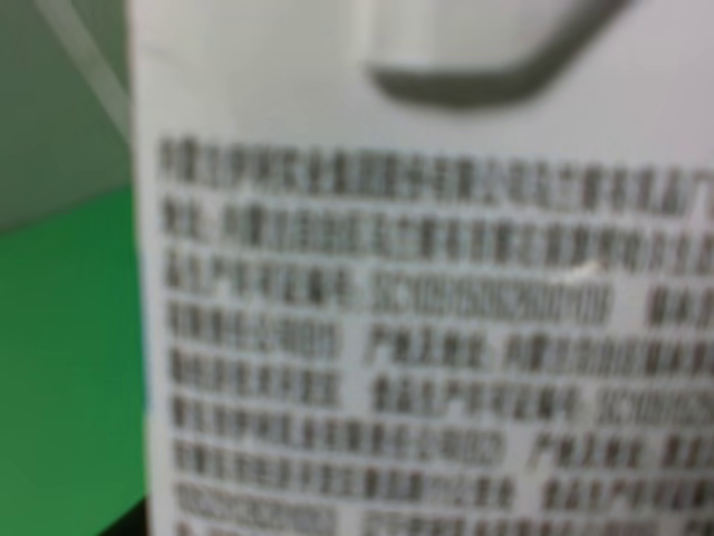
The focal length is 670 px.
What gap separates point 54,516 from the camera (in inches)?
11.40

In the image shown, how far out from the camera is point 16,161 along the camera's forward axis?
1.324 feet

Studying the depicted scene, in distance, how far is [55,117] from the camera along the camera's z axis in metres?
0.417

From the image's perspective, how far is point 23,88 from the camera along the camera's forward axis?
430mm

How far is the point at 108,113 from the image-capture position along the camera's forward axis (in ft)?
1.362

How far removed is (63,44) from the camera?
44.8 cm

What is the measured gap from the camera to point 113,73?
43.1cm

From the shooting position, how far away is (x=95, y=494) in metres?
0.293

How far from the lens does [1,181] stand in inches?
15.53
